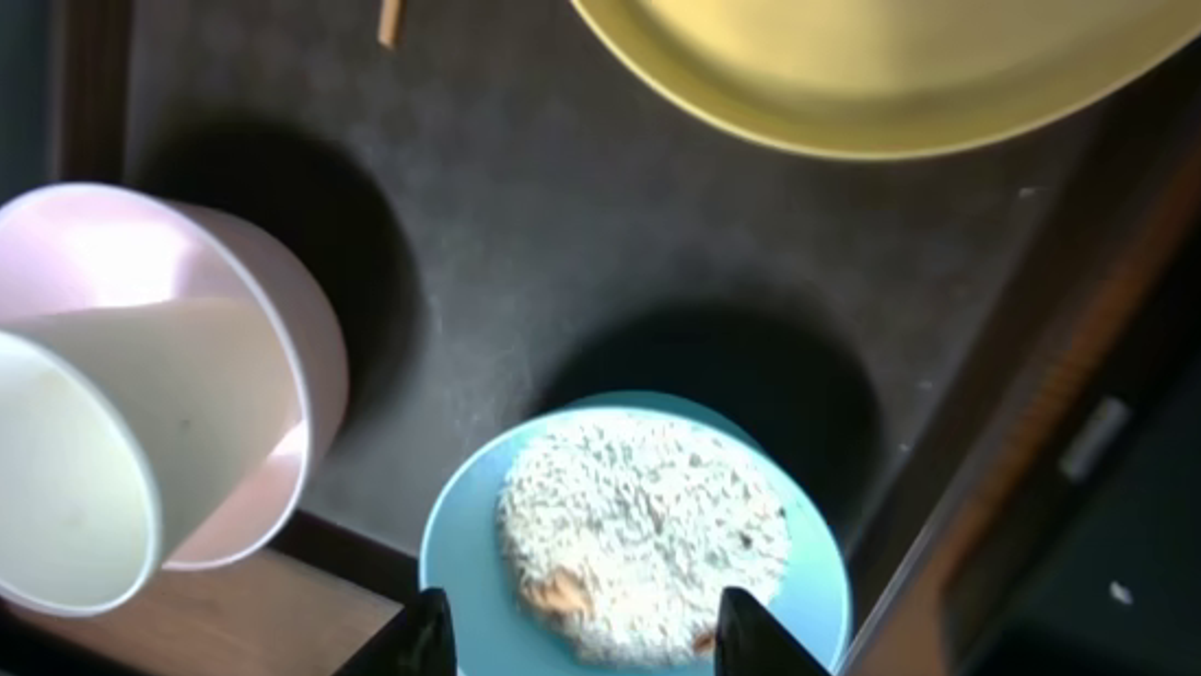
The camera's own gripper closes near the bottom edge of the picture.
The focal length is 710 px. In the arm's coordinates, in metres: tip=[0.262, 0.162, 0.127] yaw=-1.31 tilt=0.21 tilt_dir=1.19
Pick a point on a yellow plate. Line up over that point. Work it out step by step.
Yellow plate: pixel (832, 77)
Spot straight below the gripper: (647, 394)
Gap right in the image ≈ 0.045 m
Gap up in the image ≈ 0.085 m
Image right, in the arm's axes = (cos(yaw), sin(yaw)) = (cos(-1.31), sin(-1.31)) = (0.258, -0.966)
Image up, in the arm's axes = (-sin(yaw), cos(yaw)) = (0.966, 0.258)
Move = gap right * image right + gap up * image up = 0.045 * (0.258, -0.966) + 0.085 * (0.966, 0.258) = (0.094, -0.022) m
Target = tip + move = (0.262, 0.162) + (0.094, -0.022) = (0.356, 0.140) m
Distance to move = sqrt(0.094^2 + (-0.022)^2) = 0.097 m
Already lined up (within 0.02 m)? 0.097 >= 0.02, so no
